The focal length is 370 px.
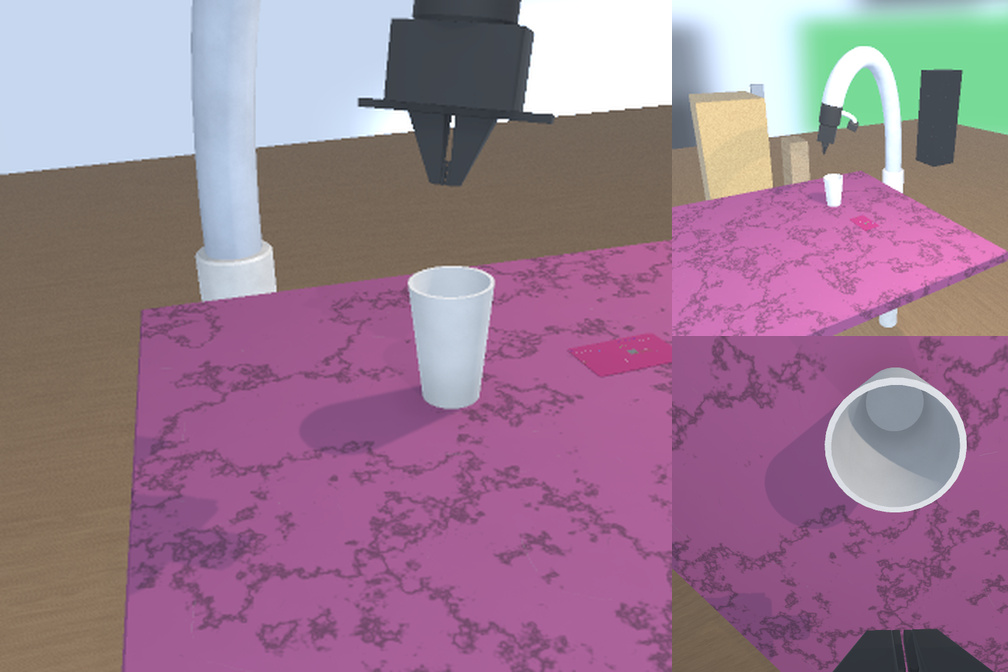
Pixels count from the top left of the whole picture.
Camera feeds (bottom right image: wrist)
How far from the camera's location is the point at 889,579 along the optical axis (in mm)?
332

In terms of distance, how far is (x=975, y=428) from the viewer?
0.258 metres

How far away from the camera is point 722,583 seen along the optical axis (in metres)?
0.358

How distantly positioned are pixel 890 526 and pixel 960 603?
0.105 meters

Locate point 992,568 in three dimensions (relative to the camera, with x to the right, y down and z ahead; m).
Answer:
(0.132, 0.056, 0.312)

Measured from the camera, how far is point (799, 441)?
0.280m

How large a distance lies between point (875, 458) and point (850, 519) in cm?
9.4

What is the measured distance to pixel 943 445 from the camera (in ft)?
0.632

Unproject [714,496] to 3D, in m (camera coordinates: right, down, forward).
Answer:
(-0.103, -0.006, 0.313)

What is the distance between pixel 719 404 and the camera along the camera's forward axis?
0.902 ft

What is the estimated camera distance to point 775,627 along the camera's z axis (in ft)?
1.240

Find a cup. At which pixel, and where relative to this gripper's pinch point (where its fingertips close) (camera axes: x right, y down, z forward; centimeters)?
(895, 442), offset (1.9, -8.1, 13.6)

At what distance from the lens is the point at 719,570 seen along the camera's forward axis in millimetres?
351

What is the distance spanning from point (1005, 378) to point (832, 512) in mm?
162
